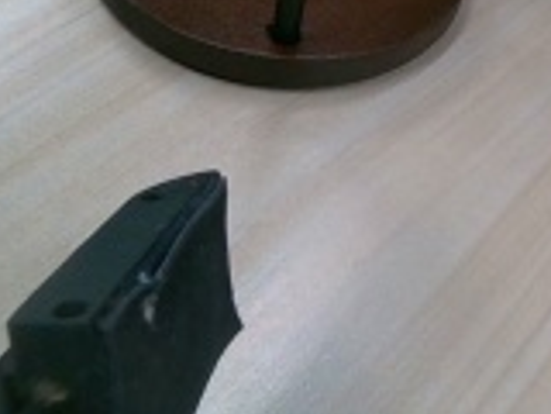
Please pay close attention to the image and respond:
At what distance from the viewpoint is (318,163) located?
17.8cm

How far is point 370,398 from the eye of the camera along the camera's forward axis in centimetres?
14.8

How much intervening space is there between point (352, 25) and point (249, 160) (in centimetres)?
4.5

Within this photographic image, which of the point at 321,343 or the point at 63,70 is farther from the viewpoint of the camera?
the point at 63,70

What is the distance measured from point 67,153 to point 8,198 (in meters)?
0.016

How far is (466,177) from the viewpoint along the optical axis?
0.179 m

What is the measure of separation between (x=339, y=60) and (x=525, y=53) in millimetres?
60

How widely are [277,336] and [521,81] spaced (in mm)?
101

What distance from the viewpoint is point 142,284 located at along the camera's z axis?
0.258ft

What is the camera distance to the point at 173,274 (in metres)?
0.085

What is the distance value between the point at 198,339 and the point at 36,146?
9.5cm

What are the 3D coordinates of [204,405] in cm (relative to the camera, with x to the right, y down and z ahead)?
(-1.2, 3.7, 14.5)

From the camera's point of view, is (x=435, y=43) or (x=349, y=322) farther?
(x=435, y=43)

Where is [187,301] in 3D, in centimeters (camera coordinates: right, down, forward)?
(-1.0, 1.1, 9.1)

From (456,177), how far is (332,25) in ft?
0.163

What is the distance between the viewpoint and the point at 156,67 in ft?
0.624

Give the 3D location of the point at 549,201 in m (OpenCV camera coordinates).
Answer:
(0.068, -0.001, 0.177)

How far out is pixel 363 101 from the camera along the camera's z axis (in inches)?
7.45

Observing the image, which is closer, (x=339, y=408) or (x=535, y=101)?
(x=339, y=408)

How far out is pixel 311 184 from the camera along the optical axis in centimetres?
17.5

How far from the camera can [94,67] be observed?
18.9cm
